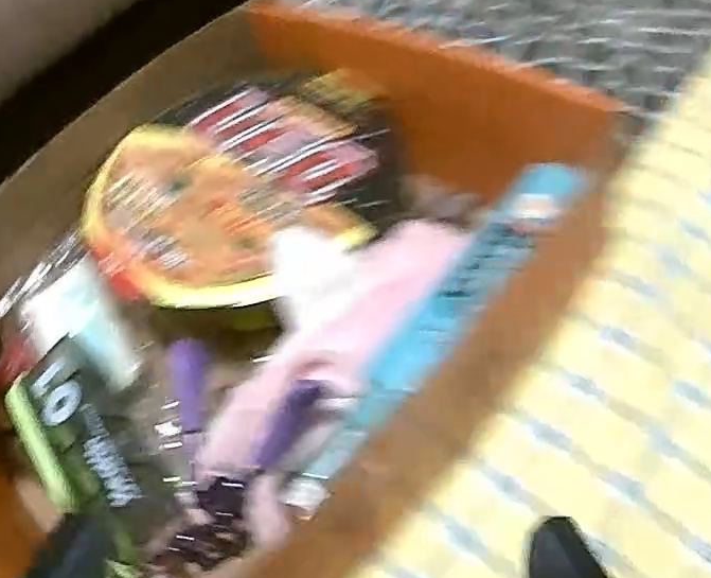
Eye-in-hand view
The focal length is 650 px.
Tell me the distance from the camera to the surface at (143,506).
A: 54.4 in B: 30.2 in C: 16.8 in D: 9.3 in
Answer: D
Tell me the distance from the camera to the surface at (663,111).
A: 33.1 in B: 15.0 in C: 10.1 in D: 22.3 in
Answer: B
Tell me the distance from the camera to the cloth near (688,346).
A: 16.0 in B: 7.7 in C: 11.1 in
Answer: C
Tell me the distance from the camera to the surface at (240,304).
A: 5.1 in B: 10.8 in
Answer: B
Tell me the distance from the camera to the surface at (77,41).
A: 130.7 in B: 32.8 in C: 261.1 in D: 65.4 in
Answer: B
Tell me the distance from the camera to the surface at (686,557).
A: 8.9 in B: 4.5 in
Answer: A
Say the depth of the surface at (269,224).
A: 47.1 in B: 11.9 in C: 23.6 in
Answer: B
